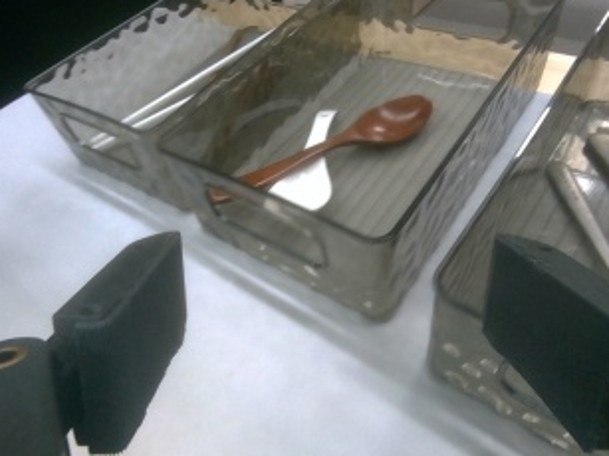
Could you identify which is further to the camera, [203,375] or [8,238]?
[8,238]

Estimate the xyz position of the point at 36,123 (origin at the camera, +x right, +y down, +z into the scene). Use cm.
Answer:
(-27.5, -10.7, 43.5)

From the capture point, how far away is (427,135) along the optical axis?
1.088ft

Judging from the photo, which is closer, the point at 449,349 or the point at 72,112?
the point at 449,349

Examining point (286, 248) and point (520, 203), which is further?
point (520, 203)

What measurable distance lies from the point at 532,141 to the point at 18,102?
0.51m

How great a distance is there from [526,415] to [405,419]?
5.3 cm

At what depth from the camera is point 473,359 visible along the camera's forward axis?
0.591 feet

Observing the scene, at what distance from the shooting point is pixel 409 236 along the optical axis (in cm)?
20.4

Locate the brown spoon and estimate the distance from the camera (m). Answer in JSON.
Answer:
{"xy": [371, 123], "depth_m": 0.317}

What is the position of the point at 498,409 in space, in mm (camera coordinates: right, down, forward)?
(89, 83, 199)

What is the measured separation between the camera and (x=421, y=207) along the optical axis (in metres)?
0.20

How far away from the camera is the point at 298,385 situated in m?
0.23

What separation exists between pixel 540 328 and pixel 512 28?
33.2 cm

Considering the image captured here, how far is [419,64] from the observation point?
396 mm

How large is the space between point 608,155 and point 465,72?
0.14m

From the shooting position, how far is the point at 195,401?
0.749 feet

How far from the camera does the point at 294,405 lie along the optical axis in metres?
0.22
